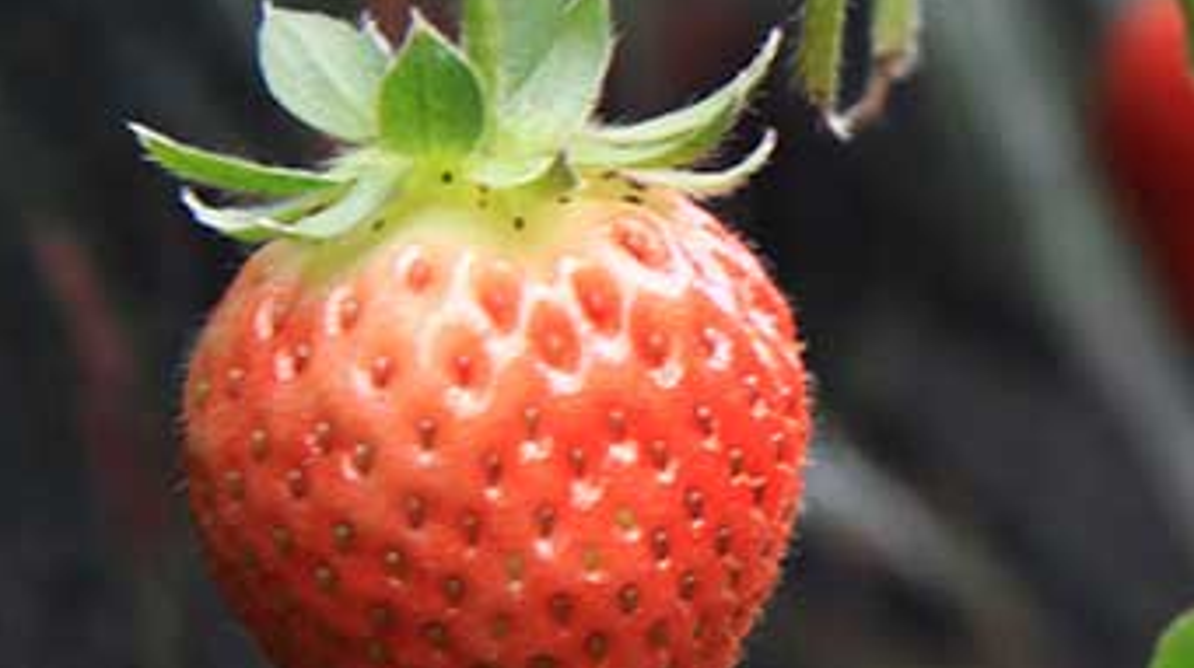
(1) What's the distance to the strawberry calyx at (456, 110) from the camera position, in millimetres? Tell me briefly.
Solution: About 333 mm.
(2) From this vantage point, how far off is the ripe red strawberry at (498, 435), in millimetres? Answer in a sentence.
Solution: The depth is 329 mm.
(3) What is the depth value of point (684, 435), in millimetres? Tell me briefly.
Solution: Around 333 mm.
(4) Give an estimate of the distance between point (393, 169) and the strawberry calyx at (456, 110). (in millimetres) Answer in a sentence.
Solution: They're about 5 mm apart.
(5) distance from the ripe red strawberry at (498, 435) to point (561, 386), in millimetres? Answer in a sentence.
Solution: I get 4 mm.
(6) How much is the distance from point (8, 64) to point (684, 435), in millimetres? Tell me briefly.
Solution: Somewhere around 144 mm.
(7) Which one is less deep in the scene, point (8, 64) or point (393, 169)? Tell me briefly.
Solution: Point (393, 169), it seems.
